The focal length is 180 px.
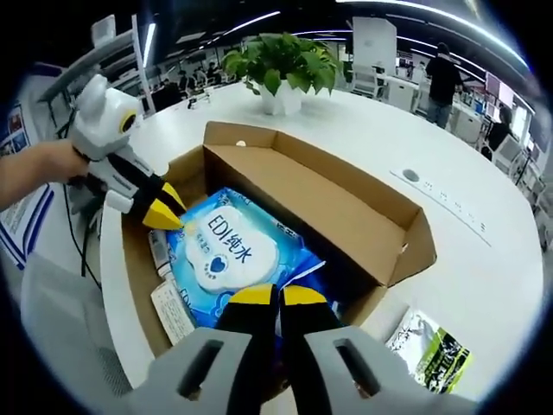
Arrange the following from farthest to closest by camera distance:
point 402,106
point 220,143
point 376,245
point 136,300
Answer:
point 402,106 → point 220,143 → point 376,245 → point 136,300

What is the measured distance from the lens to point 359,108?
609 mm

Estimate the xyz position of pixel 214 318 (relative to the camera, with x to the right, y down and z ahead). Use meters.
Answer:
(-0.049, 0.089, 0.116)

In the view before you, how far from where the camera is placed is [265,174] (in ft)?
0.701

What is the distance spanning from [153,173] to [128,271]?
5.17 inches

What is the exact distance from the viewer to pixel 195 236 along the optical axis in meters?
0.179

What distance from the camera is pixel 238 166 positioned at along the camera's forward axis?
21.1cm

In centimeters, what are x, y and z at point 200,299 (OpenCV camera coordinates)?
(-6.5, 8.1, 13.0)

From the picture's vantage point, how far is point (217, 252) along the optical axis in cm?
15.7

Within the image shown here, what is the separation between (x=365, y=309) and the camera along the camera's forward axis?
87mm

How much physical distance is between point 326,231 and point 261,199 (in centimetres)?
7.3

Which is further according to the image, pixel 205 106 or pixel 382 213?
pixel 205 106

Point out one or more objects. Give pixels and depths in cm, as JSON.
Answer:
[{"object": "potted green plant", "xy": [281, 68], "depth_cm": 40.9}]

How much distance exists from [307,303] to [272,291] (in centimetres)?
2.5

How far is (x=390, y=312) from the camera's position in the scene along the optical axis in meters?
0.147

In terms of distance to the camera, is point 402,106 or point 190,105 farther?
point 402,106

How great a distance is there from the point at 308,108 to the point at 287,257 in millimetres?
628

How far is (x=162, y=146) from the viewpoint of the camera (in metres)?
0.524
